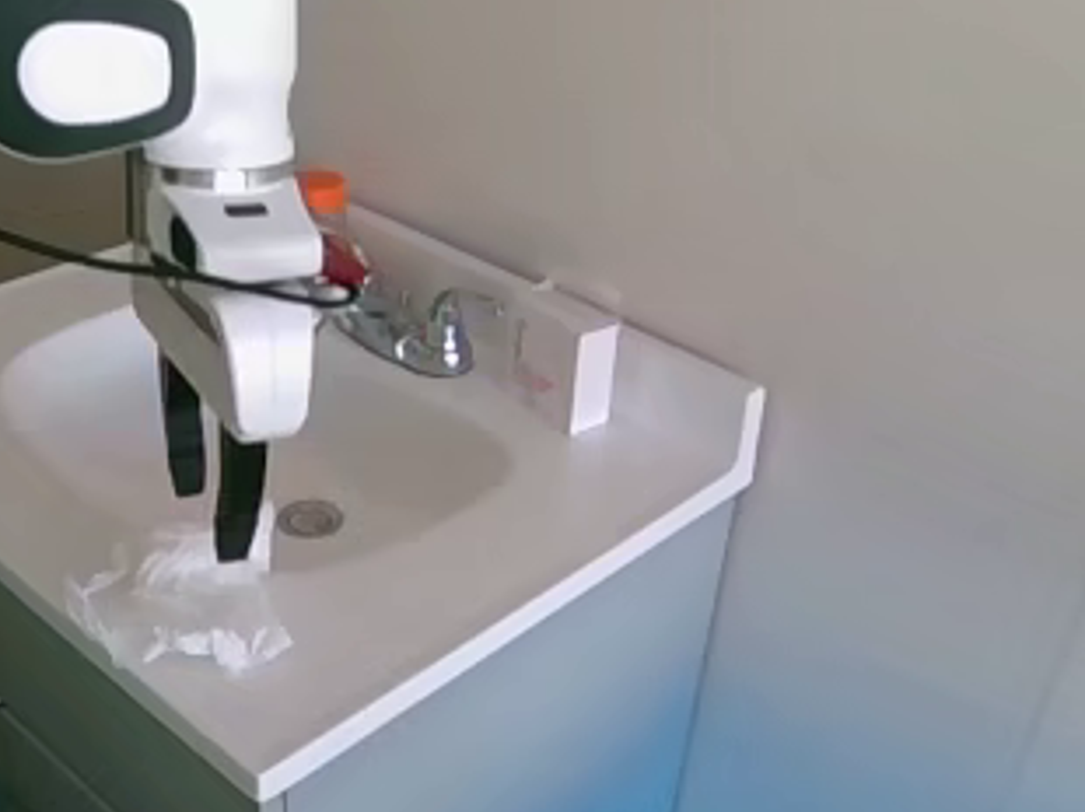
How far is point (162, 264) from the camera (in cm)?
72.6
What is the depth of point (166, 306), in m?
0.775
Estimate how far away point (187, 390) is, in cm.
81.9
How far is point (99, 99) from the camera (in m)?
0.623
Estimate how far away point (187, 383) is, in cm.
81.7
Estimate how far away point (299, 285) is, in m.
0.687
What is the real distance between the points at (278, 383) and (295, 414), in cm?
2.0
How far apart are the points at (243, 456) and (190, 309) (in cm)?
8.4
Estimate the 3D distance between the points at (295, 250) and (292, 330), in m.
0.039
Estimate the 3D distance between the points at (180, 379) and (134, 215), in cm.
12.8
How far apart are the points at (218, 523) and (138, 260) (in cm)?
17.2
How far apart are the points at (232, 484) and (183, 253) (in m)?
0.134
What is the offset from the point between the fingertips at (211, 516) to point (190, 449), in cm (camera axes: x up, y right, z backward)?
4.0, -1.6, -2.1
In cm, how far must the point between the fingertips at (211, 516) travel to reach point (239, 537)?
5.0
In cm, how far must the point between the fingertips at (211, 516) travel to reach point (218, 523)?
5.3
